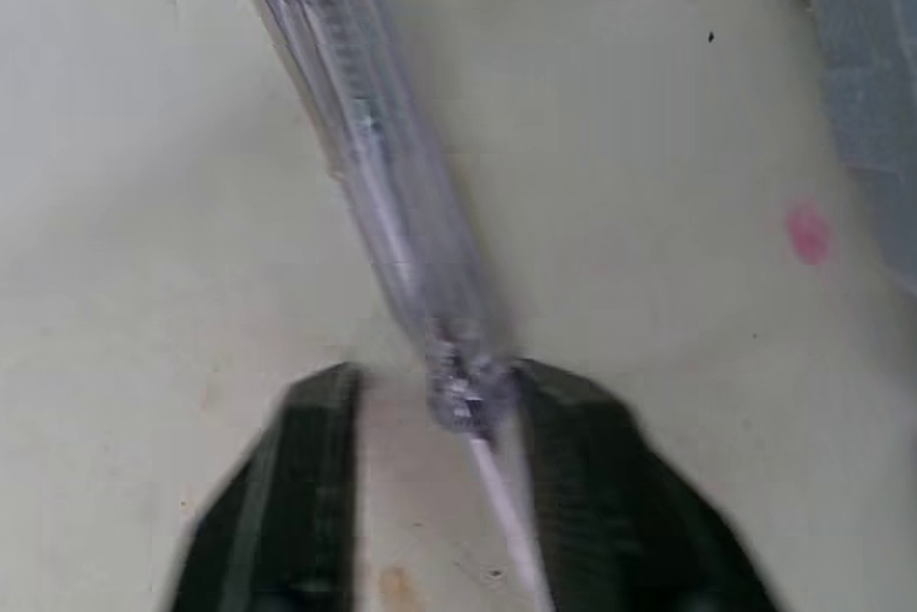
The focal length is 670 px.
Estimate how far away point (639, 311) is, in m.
0.097
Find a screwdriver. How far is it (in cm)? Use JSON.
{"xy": [323, 7], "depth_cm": 8.3}
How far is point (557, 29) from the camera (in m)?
0.088
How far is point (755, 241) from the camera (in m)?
0.094
